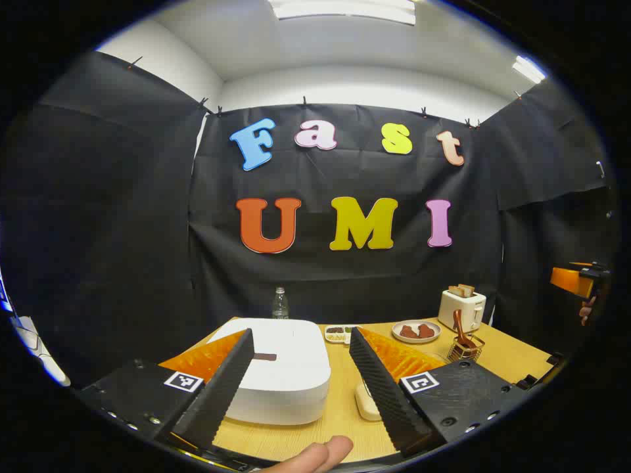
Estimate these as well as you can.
**Question:** From the camera, how far is the point at 225,231 (millimeters)? Return JSON.
**Answer:** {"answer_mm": 982}

**Question:** Does the point at 462,351 appear deeper in the image than the small dish at 340,334? Return JSON.
**Answer:** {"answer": false}

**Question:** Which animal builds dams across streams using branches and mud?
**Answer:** The beaver

**Question:** Tell me how far into the scene the white rice cooker at 285,378 sits, measured from the camera. Answer in millimeters. Return JSON.
**Answer:** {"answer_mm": 212}

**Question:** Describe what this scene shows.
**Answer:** A wooden-topped table stands in front of black cloth hung on the walls, with large colorful letters on the cloth. A rounded white appliance, a clear bottle, a plate of food and some other kitchen items sit on the table. Black gripper jaws with orange parts reach in from the bottom of the view.

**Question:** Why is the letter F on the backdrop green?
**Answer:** The letter F is actually blue, not green.

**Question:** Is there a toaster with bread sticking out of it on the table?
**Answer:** Yes, a white toaster with bread in it is on the right side of the table.

